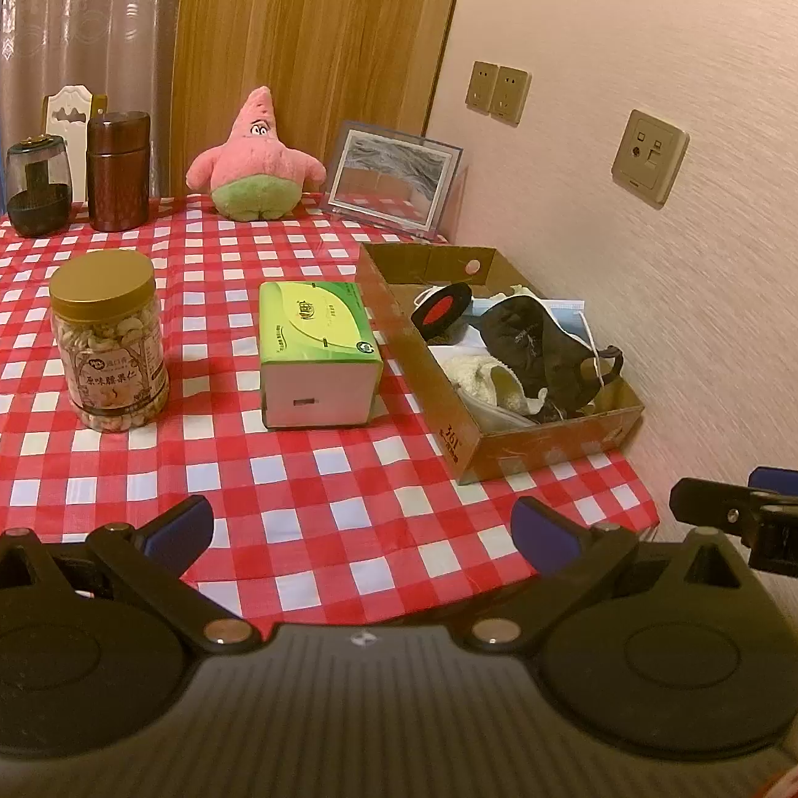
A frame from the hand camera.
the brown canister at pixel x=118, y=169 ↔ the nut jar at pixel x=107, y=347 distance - 450 mm
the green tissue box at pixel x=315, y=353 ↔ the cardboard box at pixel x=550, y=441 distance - 214 mm
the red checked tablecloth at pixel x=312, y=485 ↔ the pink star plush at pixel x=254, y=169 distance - 528 mm
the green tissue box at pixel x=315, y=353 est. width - 96 mm
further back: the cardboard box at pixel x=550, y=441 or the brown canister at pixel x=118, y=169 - the brown canister
